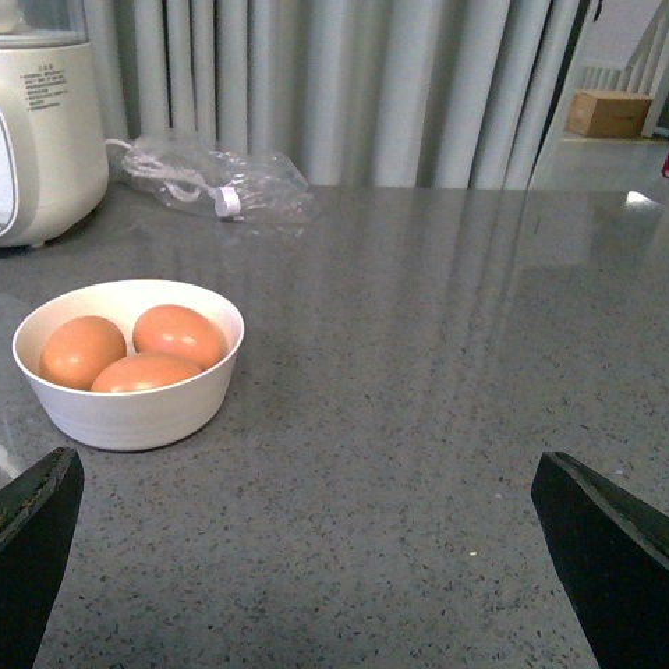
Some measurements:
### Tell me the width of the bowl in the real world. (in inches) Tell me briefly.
About 4 inches, judging by the image.

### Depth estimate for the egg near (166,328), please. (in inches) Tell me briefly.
12 inches, roughly.

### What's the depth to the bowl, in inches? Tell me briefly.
Depth: 10 inches.

